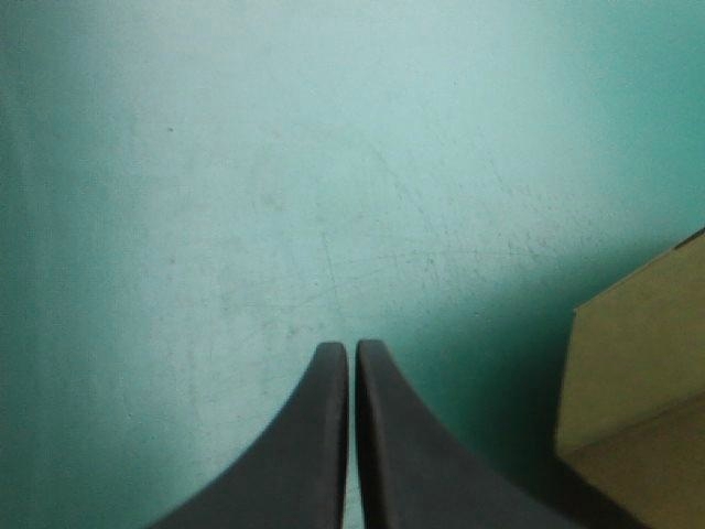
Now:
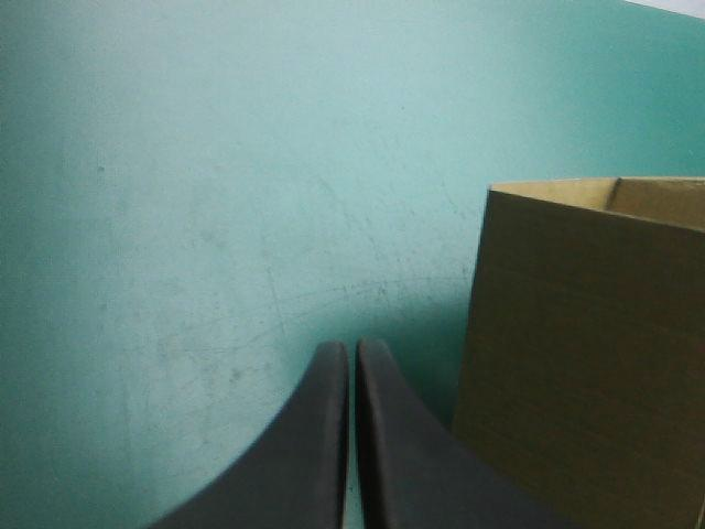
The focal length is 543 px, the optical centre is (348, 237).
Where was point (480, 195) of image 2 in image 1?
[527, 173]
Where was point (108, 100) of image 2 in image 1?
[175, 63]
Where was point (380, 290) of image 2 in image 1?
[428, 260]
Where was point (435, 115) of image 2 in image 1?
[486, 91]
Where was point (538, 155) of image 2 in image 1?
[586, 137]
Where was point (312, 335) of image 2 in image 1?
[363, 299]
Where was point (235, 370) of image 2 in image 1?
[292, 327]
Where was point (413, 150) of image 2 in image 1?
[463, 125]
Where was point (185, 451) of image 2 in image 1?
[246, 399]
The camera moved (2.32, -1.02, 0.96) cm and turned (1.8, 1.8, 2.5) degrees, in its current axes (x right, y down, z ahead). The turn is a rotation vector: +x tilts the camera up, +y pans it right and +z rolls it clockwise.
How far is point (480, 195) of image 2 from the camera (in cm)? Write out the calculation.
Match in image 1: (527, 173)
Lens distortion: small
Without the rotation = (527, 173) rotated by (-1.8, -1.8, -2.5) degrees = (505, 184)
Parallax in x = 505 - 480 = 25 px
Pixels from centre = 505 - 348 = 157 px
Depth = (focal length * move right - pixels from centre * move ahead) / parallax = (543 * 2.32 - 157 * 0.96) / 25 = (1259.76 - 150.72) / 25 = 1109.04 / 25 = 44.4 cm
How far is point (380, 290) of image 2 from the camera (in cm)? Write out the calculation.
Match in image 1: (428, 260)
Lens distortion: small
Without the rotation = (428, 260) rotated by (-1.8, -1.8, -2.5) degrees = (412, 274)
Parallax in x = 412 - 380 = 32 px
Pixels from centre = 412 - 348 = 64 px
Depth = (focal length * move right - pixels from centre * move ahead) / parallax = (543 * 2.32 - 64 * 0.96) / 32 = (1259.76 - 61.44) / 32 = 1198.32 / 32 = 37.4 cm
